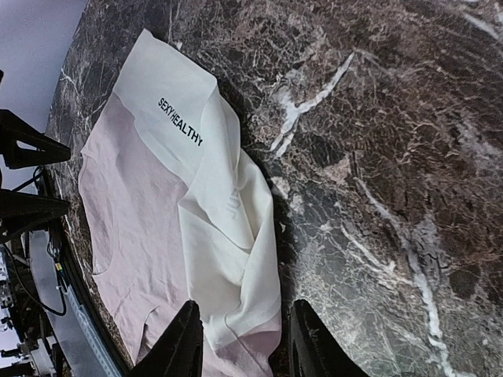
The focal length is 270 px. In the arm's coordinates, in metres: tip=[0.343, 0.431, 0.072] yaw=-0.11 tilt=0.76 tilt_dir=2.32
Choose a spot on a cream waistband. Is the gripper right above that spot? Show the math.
Cream waistband: at (223, 220)
Spot straight below the gripper: (306, 283)
Gap right in the picture: about -0.044 m
Gap up in the picture: about 0.034 m
Picture right, in the arm's axes = (cos(yaw), sin(yaw)) = (cos(-0.11), sin(-0.11)) = (0.994, -0.110)
Picture up, in the arm's axes = (-sin(yaw), cos(yaw)) = (0.110, 0.994)
Move = gap right * picture right + gap up * picture up = -0.044 * (0.994, -0.110) + 0.034 * (0.110, 0.994) = (-0.040, 0.039) m
New position = tip + move = (0.343, 0.431) + (-0.040, 0.039) = (0.303, 0.470) m
Length of the move = sqrt((-0.040)^2 + 0.039^2) = 0.056 m
Lined up (within 0.02 m)? 0.056 >= 0.02, so no
